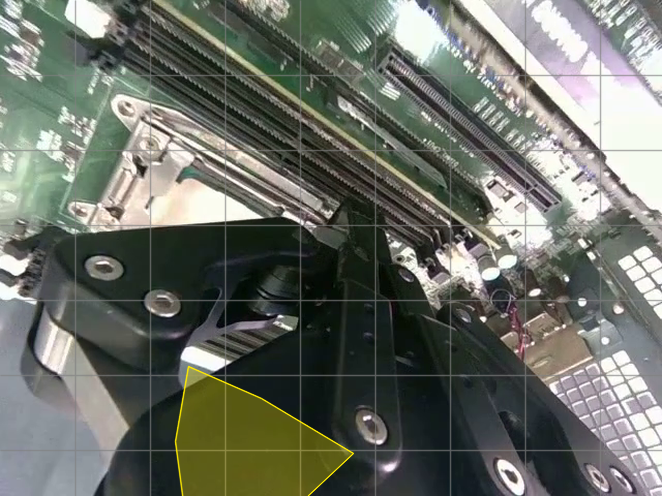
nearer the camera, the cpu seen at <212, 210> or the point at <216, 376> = point at <216, 376>
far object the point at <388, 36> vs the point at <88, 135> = point at <88, 135>
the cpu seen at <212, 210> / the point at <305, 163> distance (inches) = 1.7
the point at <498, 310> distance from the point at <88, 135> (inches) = 7.4
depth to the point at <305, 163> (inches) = 6.1
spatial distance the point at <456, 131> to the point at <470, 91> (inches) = 0.6
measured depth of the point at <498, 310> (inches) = 7.6
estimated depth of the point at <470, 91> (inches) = 5.5
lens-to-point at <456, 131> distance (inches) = 5.5
